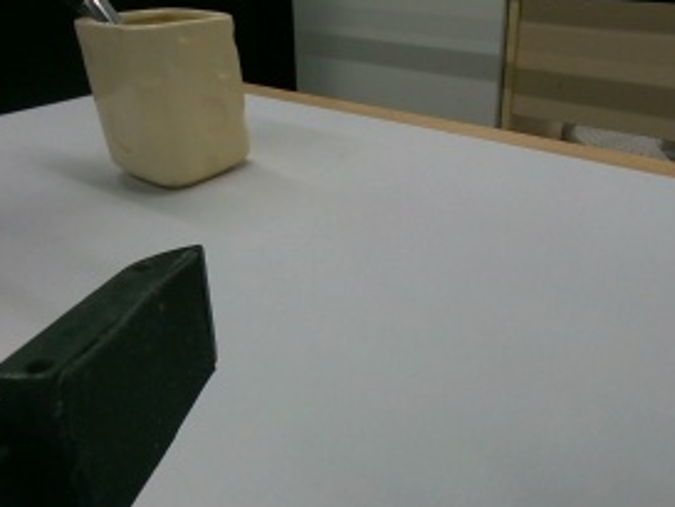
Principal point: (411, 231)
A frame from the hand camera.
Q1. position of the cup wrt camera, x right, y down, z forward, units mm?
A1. [-156, -102, 338]

